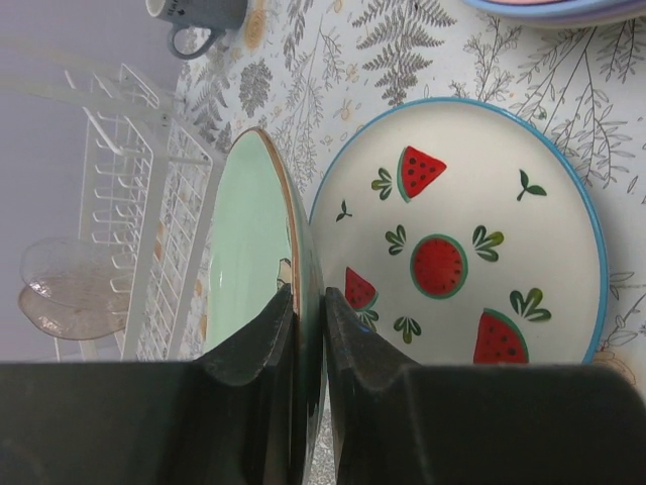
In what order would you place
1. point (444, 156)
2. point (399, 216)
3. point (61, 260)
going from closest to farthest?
1. point (444, 156)
2. point (399, 216)
3. point (61, 260)

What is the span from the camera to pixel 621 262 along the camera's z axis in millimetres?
182

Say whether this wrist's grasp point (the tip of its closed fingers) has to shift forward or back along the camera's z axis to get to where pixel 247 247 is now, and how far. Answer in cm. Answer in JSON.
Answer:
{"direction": "forward", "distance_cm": 8.9}

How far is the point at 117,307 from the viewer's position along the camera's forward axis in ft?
1.72

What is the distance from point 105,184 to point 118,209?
0.151 feet

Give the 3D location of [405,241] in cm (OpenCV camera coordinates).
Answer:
(6.0, -0.3, 26.5)

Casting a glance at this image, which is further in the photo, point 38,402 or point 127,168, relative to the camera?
point 127,168

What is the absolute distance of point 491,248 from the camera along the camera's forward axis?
0.725ft

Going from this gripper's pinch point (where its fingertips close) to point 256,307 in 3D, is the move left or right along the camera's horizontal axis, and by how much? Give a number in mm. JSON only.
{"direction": "left", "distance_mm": 33}

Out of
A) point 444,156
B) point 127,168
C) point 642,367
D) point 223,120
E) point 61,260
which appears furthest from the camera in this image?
point 127,168

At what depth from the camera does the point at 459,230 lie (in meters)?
0.23

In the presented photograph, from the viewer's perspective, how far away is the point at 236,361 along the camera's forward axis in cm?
7.8

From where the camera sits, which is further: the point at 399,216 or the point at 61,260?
the point at 61,260

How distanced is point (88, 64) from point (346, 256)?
446 millimetres

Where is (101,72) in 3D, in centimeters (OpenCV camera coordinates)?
(-27.0, -21.9, 49.4)

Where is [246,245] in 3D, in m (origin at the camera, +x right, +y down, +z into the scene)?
(-0.041, -0.001, 0.239)

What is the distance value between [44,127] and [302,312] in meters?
0.58

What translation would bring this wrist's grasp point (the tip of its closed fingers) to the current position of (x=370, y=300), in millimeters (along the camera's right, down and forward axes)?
(42, 22, 141)

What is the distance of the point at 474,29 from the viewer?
0.758 ft

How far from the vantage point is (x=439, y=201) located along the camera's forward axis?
24.4cm

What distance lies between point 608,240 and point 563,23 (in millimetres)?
100

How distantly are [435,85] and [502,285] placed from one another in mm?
132

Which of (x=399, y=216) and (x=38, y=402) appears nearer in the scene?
(x=38, y=402)

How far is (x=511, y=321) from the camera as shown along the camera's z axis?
21.3cm

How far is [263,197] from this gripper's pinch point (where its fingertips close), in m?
0.08

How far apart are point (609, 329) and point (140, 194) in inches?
25.09

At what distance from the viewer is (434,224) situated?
0.25 m
